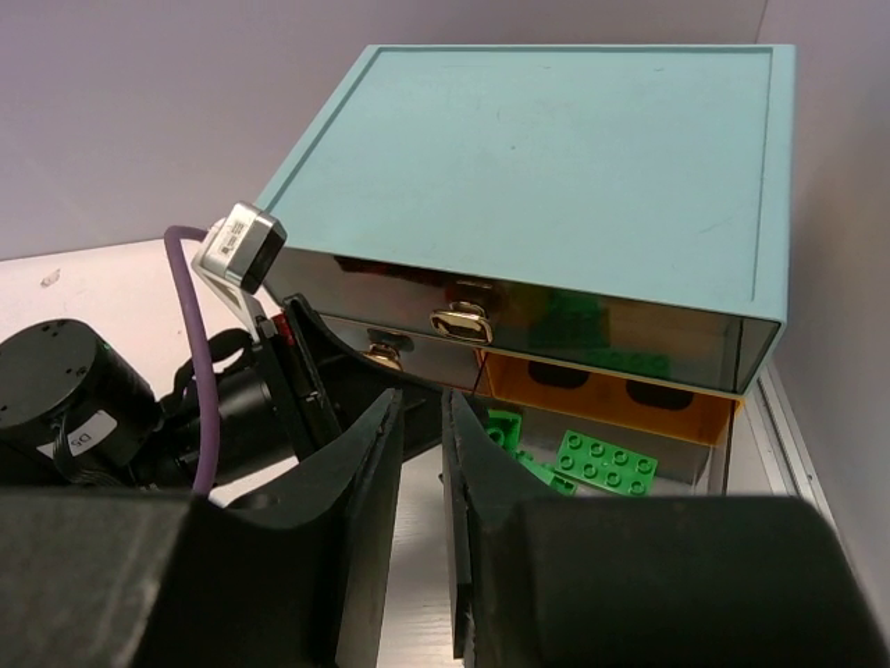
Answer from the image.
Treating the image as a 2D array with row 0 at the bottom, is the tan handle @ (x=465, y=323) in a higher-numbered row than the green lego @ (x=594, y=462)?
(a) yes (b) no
(a) yes
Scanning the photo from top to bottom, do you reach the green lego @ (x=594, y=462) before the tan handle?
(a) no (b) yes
(a) no
